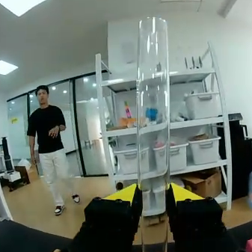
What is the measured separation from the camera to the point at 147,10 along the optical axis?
1.736 meters

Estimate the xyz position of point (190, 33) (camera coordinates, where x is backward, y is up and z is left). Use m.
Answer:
(-1.710, 1.249, -0.790)

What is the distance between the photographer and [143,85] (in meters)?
0.096

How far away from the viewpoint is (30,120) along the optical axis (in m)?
1.904

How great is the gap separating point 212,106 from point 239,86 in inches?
31.68

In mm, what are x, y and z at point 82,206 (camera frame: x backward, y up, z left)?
(-2045, -1144, 683)

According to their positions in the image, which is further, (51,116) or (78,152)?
(78,152)

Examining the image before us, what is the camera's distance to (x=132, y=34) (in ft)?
6.082

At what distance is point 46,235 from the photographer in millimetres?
314

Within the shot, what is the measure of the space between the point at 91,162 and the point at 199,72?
3.018m

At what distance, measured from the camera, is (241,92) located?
158.8 cm

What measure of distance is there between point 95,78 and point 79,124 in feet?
3.654

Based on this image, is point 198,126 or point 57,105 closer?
point 198,126

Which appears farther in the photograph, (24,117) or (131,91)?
(24,117)

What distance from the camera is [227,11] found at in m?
1.425

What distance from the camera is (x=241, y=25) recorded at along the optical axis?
1.497 m

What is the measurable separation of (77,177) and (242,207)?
3.365m

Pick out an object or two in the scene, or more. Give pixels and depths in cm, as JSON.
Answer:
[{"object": "test tube", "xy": [154, 141], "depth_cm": 9.5}]
